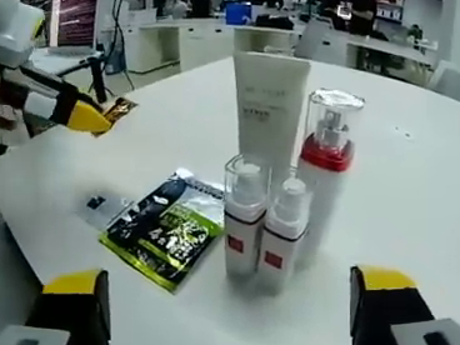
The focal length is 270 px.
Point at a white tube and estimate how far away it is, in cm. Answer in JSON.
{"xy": [270, 80], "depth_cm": 19.1}
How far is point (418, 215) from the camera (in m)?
0.29
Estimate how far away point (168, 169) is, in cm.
39.3
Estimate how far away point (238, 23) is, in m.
2.69
